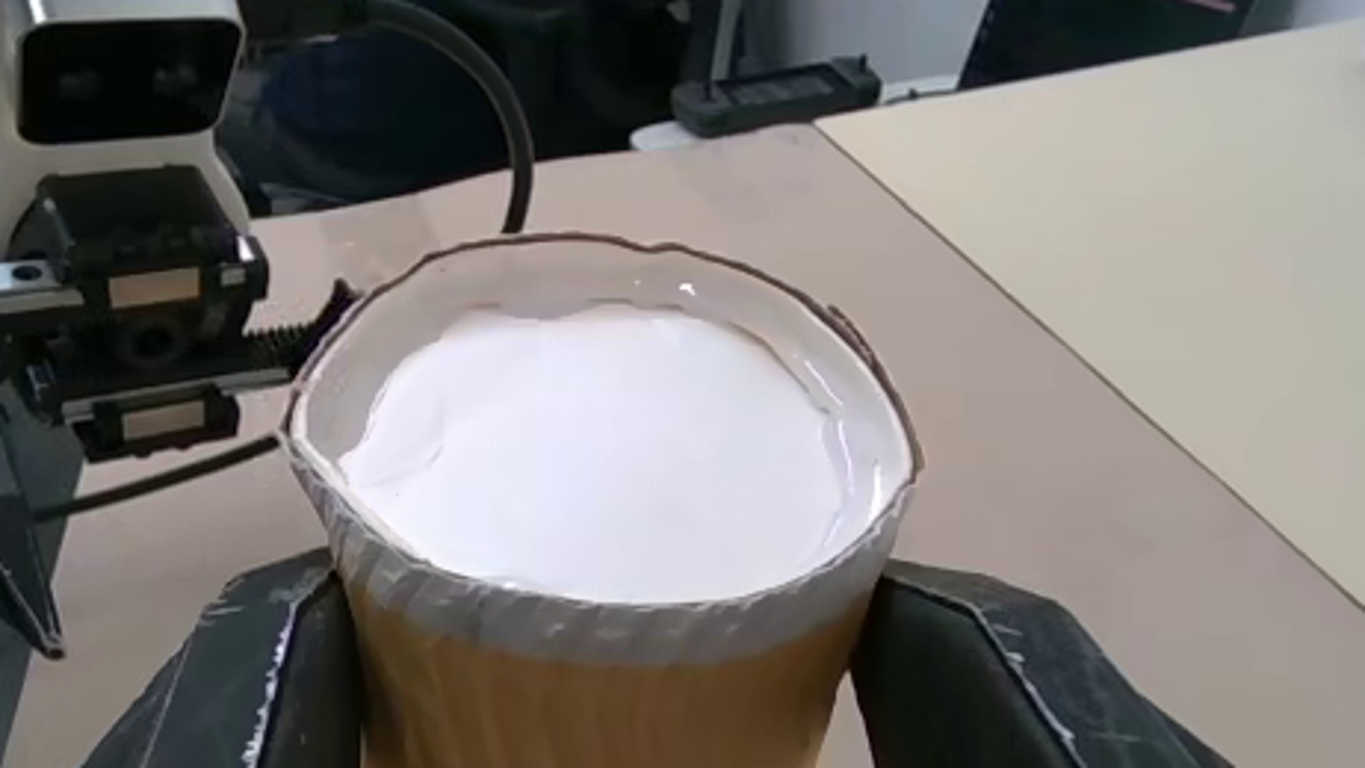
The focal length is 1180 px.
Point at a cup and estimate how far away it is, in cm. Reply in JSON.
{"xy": [607, 474], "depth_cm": 9.2}
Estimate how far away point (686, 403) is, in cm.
10.2
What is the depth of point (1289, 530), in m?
0.35
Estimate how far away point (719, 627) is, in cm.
8.1
